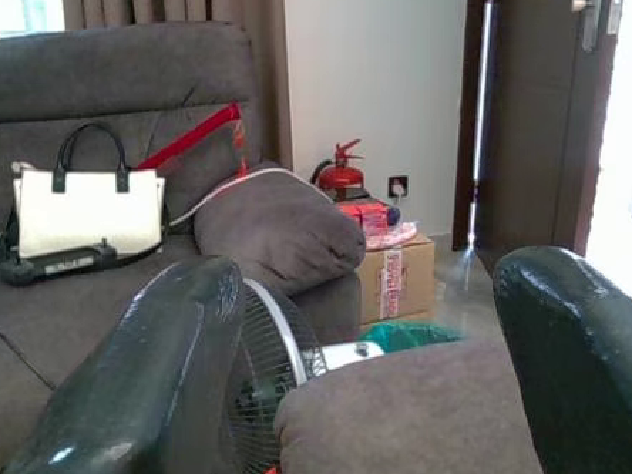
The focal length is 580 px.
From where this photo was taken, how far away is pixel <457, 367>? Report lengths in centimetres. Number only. 57.8
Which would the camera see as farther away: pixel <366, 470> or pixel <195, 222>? pixel <195, 222>
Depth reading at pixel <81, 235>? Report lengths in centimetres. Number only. 116.6
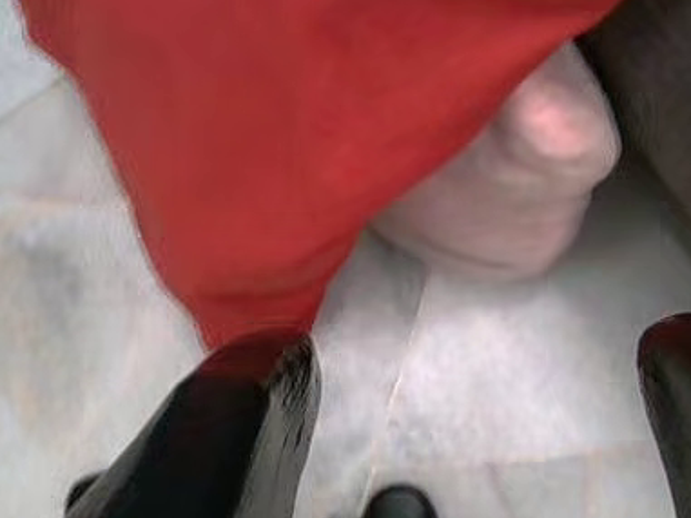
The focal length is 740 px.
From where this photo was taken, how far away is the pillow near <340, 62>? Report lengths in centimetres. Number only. 28.5
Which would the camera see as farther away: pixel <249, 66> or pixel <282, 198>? pixel <282, 198>
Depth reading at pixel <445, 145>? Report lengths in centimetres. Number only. 31.3
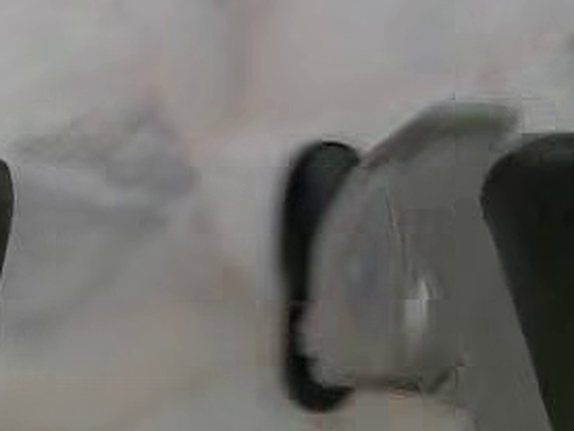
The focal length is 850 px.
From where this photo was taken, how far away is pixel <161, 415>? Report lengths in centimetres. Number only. 64.1
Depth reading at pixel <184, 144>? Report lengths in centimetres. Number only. 61.3
